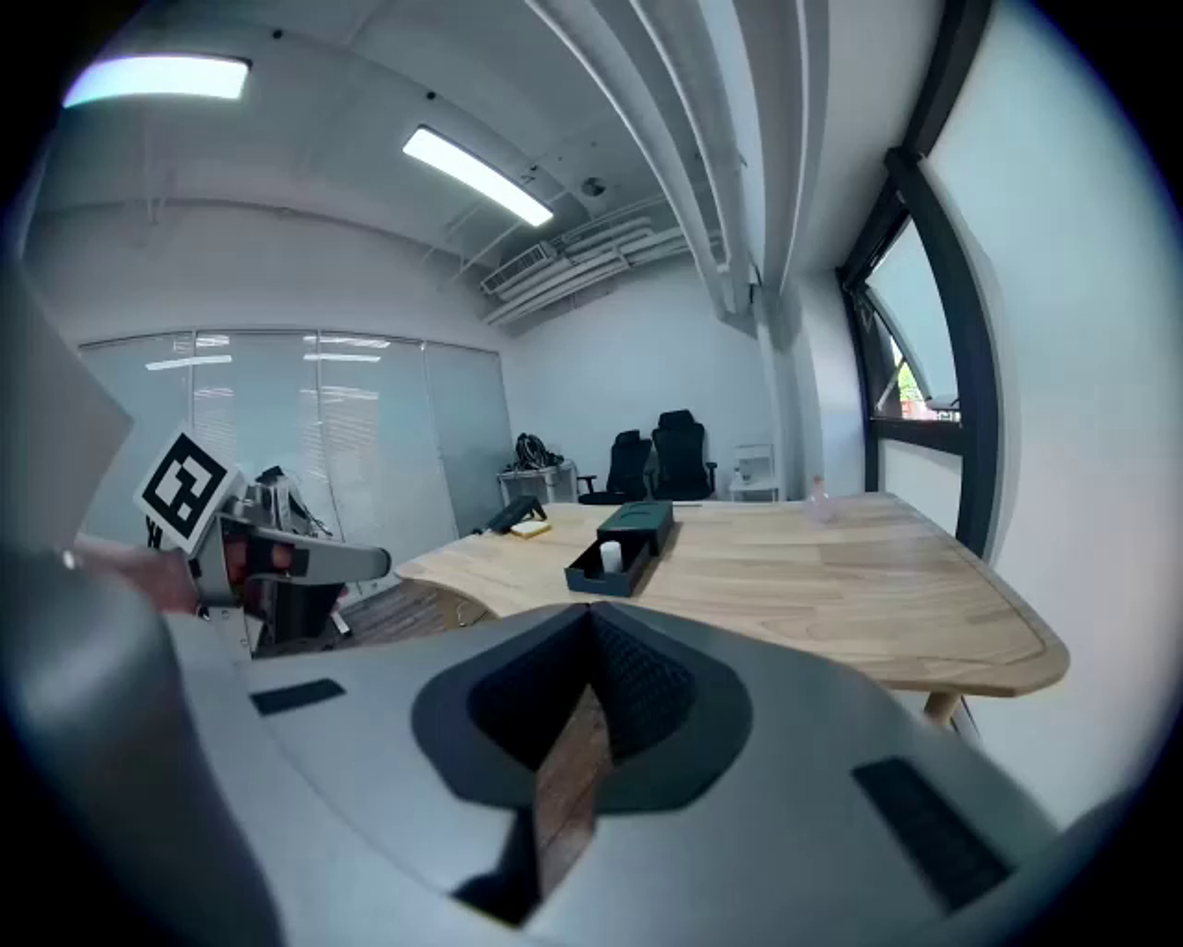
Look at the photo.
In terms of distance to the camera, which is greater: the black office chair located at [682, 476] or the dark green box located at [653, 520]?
the black office chair
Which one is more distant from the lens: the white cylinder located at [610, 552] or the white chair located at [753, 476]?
the white chair
